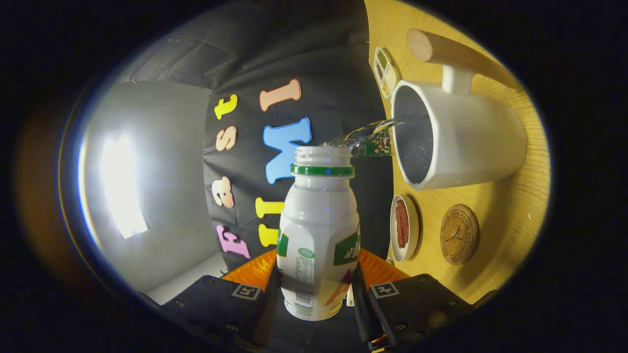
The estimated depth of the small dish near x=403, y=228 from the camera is 0.357 m.
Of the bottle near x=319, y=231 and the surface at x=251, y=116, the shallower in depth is the bottle near x=319, y=231.
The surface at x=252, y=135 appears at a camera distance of 0.830 m.
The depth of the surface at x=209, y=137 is 0.953 m.
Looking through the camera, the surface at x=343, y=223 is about 0.085 m away.
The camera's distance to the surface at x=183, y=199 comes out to 1.470 m.
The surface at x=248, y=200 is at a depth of 0.896 m.
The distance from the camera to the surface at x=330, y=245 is 0.082 m.
